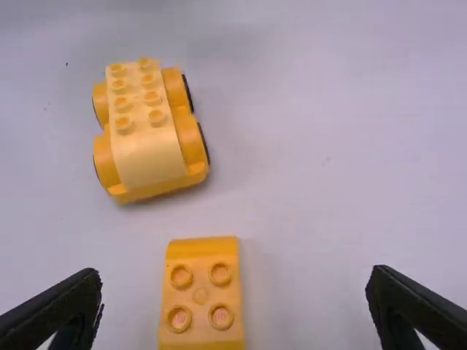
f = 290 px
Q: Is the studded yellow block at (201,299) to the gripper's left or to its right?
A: left
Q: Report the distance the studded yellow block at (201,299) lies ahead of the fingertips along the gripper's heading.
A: 1.0 centimetres
